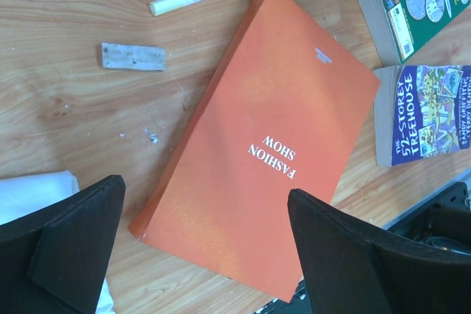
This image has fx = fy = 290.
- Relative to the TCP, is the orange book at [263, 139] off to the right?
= Yep
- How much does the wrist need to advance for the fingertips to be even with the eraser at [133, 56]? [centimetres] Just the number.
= 14.4
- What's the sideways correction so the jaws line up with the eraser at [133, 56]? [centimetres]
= 6.4 left
